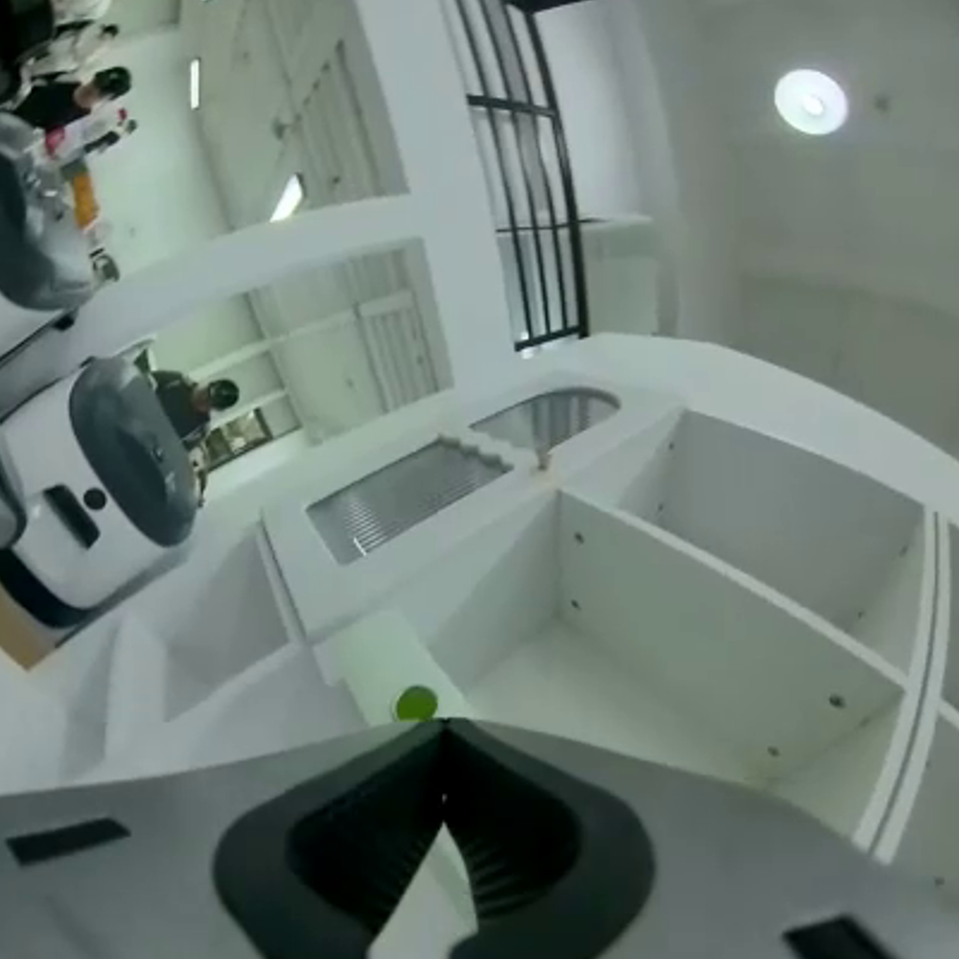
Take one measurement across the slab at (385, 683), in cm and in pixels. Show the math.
True size ≈ 6.0 cm
Edges: (356, 705), (429, 651)
Size in pixels = √((429 - 356)² + (705 - 651)²) = 91 px
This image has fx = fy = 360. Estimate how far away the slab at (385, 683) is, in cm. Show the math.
Depth = focal length · true size / size in pixels = 360 · 6.0 / 91 = 23.7 cm
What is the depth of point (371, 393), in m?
3.066
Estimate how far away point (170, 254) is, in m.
0.975
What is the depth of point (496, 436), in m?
0.538
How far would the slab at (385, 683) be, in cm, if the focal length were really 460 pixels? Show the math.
Depth = focal length · true size / size in pixels = 460 · 6.0 / 91 = 30.3 cm
